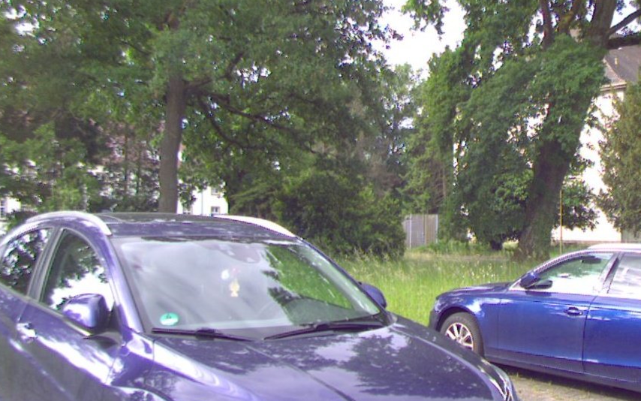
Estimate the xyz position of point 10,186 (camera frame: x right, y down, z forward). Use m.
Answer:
(-17.10, -0.68, 43.87)

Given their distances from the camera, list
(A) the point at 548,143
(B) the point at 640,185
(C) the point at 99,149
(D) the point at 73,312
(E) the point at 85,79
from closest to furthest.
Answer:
1. (D) the point at 73,312
2. (E) the point at 85,79
3. (A) the point at 548,143
4. (B) the point at 640,185
5. (C) the point at 99,149

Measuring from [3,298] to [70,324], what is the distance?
122 centimetres

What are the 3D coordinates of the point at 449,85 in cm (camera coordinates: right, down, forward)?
(519, -435, 2924)

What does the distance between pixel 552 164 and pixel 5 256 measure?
74.4ft

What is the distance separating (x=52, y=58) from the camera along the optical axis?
851 inches

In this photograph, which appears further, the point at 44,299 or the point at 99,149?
the point at 99,149

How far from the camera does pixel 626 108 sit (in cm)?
4334

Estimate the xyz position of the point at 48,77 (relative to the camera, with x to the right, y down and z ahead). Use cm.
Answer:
(-700, -306, 2054)

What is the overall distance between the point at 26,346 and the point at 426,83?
28552 mm

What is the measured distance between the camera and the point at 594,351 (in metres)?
6.42

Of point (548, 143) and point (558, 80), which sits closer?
point (558, 80)

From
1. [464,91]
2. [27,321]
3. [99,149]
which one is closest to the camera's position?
[27,321]

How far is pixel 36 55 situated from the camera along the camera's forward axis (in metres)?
21.5

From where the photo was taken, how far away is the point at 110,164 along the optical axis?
45.9 meters

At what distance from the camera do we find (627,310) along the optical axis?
6.17 meters

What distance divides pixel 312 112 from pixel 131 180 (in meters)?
20.8

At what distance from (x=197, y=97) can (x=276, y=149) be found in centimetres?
366

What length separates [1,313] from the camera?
429cm

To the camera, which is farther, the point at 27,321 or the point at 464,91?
the point at 464,91

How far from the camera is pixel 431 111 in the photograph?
30.0m

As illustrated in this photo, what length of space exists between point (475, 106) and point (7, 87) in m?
14.6

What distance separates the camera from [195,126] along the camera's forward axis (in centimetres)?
2940
